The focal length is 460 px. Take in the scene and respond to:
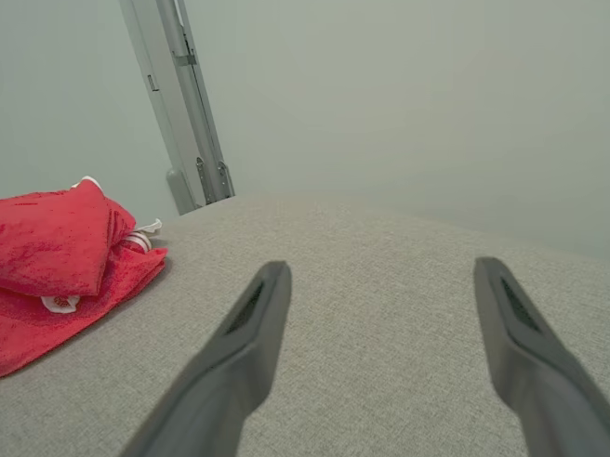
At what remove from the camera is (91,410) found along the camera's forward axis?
11.80 inches

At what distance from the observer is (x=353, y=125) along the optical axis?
2.866 feet

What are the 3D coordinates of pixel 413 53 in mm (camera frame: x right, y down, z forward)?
(174, -279, 719)

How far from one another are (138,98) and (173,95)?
3.29 inches

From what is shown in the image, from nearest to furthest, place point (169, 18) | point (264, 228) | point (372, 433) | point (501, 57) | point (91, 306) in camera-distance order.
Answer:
point (372, 433) → point (91, 306) → point (264, 228) → point (501, 57) → point (169, 18)

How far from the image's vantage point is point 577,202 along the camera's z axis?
61.8 centimetres

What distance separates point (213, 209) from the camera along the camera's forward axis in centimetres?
59.4

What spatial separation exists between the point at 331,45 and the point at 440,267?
1.950 ft

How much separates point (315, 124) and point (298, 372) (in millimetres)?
728

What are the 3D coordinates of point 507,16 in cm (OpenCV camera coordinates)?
(27.3, -28.8, 59.3)

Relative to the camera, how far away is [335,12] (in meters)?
0.797

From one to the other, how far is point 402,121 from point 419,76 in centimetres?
8.6

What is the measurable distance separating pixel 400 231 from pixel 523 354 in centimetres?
37.0

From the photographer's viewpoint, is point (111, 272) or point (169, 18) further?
point (169, 18)

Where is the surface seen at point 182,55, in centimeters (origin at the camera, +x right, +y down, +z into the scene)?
(-28.2, -40.7, 112.7)

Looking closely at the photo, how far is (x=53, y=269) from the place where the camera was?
36.9cm

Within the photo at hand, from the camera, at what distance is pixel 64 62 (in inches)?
38.10

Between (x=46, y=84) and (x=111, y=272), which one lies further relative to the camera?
(x=46, y=84)

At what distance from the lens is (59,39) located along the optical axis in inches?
37.53

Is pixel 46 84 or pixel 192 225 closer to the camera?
pixel 192 225

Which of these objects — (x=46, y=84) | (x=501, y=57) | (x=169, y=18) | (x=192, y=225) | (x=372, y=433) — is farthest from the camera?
(x=169, y=18)

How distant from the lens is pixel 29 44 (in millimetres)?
924

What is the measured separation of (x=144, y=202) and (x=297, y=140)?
1.332ft
